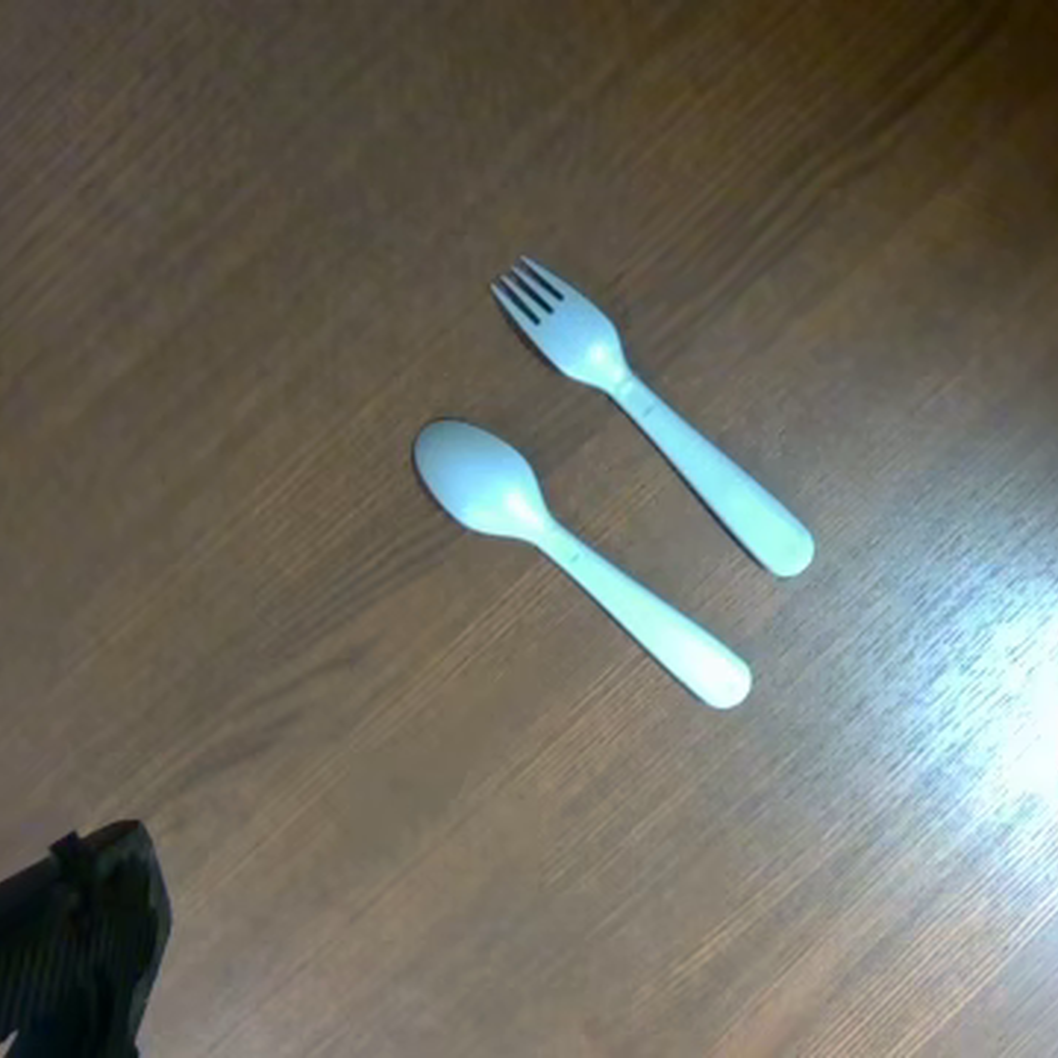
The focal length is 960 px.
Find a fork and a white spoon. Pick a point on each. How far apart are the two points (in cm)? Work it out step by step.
Fork: pixel (551, 310), depth: about 35.2 cm
White spoon: pixel (477, 474), depth: about 35.3 cm
Gap in the image plane: about 6.6 cm
Depth gap = 35.3 - 35.2 = 0.1 cm
Straight-line distance = sqrt(gap in the image plane^2 + depth gap^2) = sqrt(6.6^2 + 0.1^2) = 6.6 cm
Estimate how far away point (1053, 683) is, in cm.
39.7
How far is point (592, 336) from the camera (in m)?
0.35
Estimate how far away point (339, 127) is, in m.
0.34
